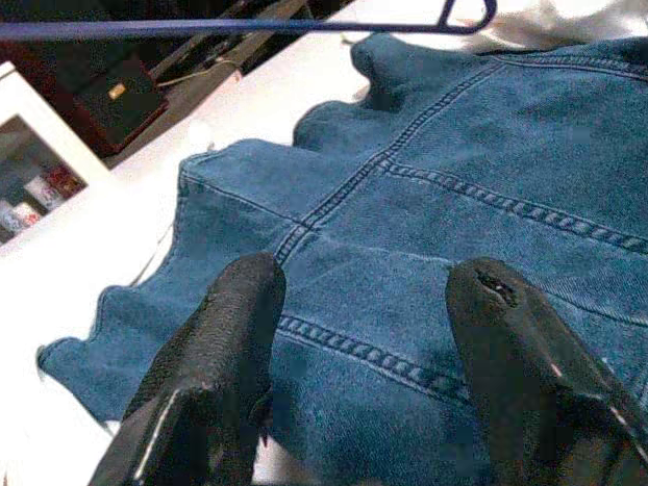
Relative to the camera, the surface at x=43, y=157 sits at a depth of ninety-one centimetres.
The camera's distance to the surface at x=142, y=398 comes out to six centimetres.
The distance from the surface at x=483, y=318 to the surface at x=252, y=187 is twenty-three centimetres.
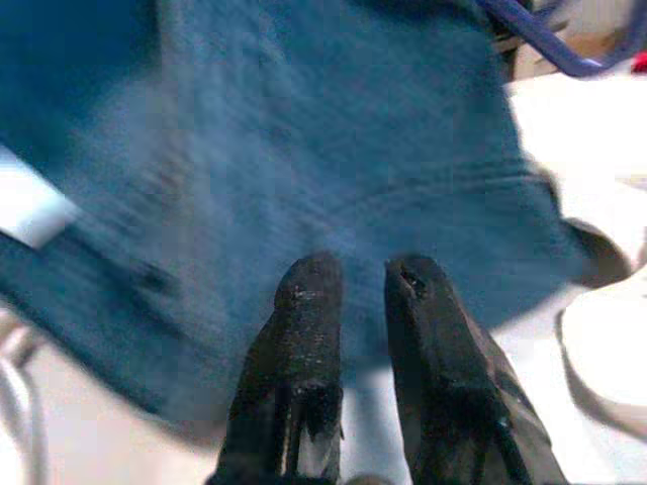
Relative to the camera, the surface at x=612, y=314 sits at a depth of sixteen centimetres.
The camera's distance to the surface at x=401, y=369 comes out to seven centimetres.
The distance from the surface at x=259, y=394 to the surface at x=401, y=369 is three centimetres.
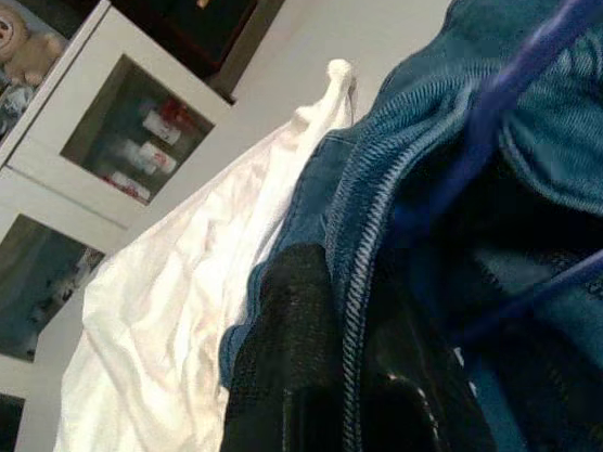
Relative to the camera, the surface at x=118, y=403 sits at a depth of forty centimetres.
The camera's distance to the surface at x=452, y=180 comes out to eight centimetres.
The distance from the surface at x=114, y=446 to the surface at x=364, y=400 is thirty-nine centimetres.
